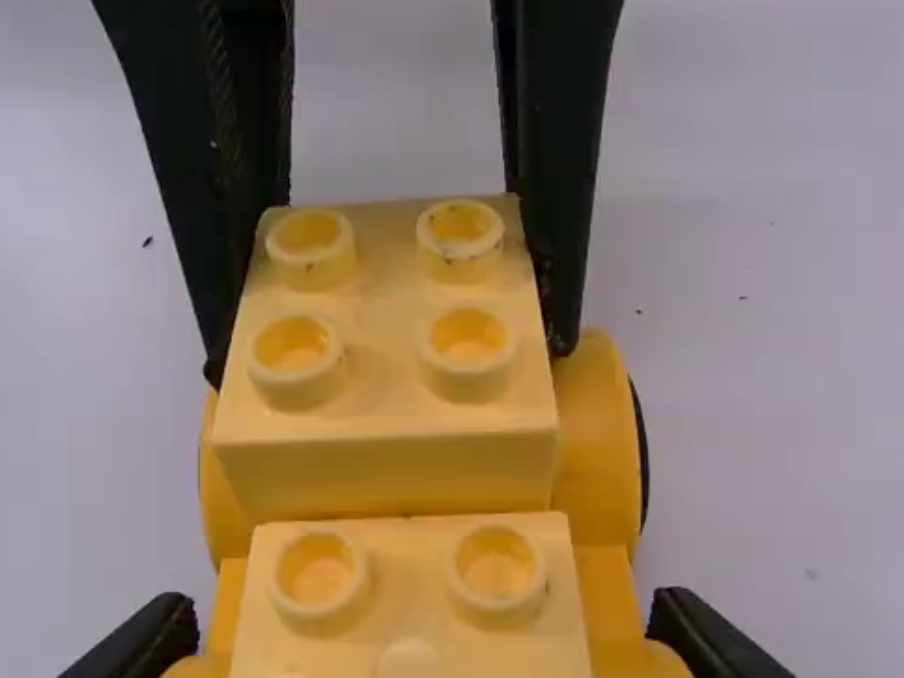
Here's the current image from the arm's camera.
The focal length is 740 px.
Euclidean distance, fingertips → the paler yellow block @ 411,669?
About 1.3in.
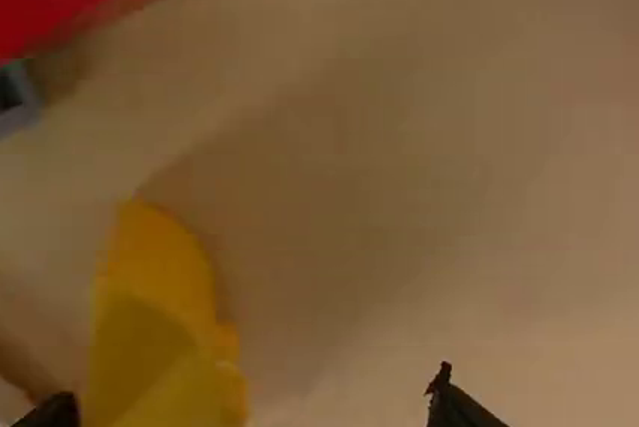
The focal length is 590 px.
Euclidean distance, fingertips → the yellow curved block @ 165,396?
About 0.7in.
